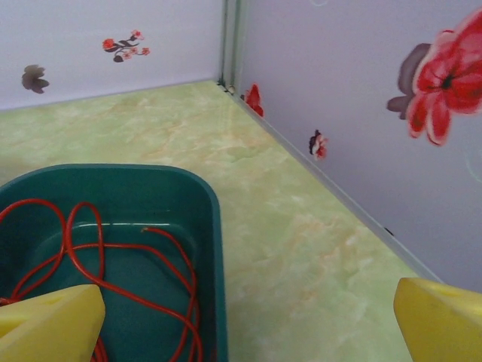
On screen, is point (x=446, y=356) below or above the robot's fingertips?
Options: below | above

below

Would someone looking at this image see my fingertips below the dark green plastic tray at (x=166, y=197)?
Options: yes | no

yes

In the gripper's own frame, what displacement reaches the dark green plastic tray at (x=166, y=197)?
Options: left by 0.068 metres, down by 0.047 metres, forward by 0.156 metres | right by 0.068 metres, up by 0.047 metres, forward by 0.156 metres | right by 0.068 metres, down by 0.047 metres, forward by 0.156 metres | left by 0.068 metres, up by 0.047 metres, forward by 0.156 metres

left by 0.068 metres, down by 0.047 metres, forward by 0.156 metres

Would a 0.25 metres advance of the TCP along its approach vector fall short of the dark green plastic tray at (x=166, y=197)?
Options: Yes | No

No

